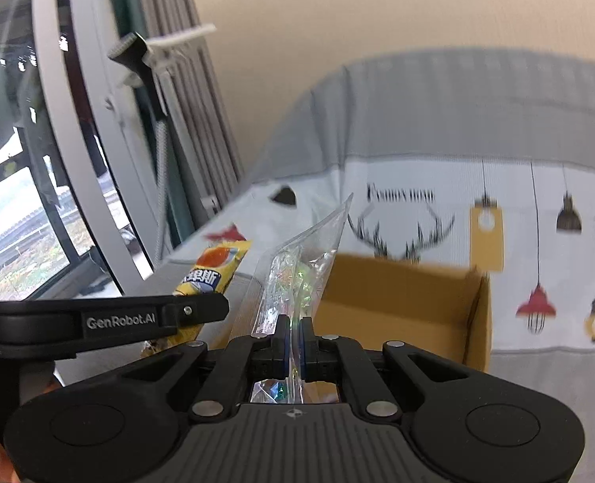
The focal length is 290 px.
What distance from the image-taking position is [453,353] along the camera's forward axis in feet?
1.098

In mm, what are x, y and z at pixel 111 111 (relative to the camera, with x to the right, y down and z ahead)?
(-672, -483, 846)

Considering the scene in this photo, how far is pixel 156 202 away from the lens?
101.4 centimetres

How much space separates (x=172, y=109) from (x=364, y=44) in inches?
21.29

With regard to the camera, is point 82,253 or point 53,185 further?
point 82,253

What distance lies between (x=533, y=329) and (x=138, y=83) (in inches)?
42.29

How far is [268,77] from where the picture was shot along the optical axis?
0.838m

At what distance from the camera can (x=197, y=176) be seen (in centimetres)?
81.1

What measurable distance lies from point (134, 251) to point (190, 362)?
1.104m

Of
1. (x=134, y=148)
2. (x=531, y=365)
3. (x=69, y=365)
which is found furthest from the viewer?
(x=134, y=148)

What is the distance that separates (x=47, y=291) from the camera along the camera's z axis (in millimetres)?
1735

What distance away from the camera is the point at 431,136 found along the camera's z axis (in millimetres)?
479

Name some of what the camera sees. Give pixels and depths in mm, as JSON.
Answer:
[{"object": "open brown cardboard box", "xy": [409, 300], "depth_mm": 395}]

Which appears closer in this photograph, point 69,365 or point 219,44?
point 69,365

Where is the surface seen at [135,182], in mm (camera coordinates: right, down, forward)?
(-607, -230, 980)

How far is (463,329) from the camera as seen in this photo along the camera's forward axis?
36.2cm

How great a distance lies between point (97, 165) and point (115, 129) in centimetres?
14.4

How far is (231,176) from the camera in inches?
40.71
